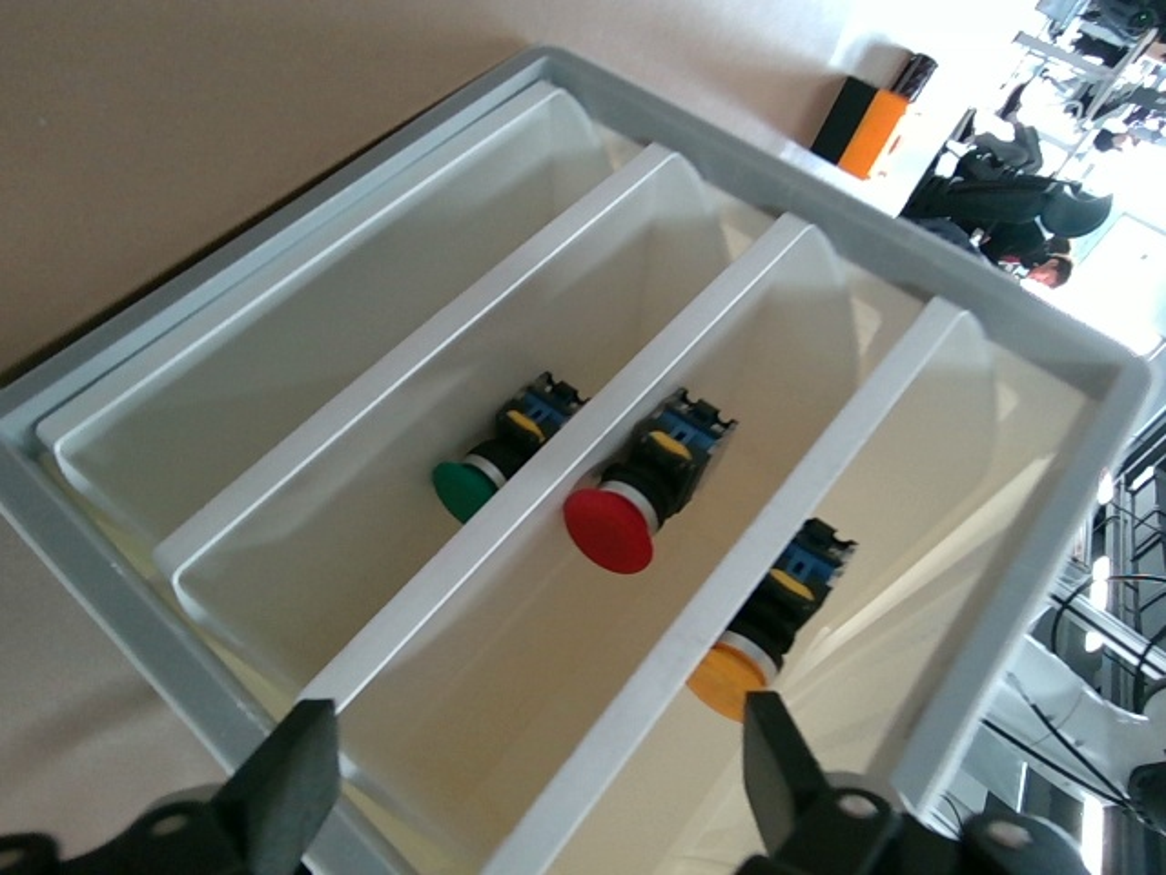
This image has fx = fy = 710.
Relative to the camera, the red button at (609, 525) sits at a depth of 0.235 m.
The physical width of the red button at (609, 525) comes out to 0.035 m.
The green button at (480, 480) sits 0.250 m from the camera.
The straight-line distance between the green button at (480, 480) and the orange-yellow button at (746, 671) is 0.110 m.
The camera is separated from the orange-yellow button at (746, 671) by 0.222 m.
